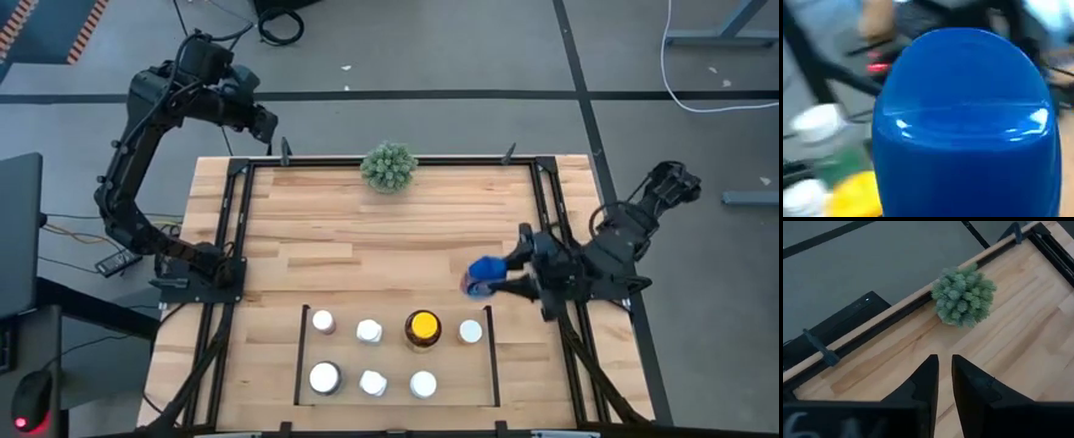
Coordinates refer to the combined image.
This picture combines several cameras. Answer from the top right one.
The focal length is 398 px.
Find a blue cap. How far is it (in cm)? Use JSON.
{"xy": [967, 172], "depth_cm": 6.7}
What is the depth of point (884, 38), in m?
1.234
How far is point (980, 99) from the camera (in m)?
0.075
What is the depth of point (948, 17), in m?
1.124
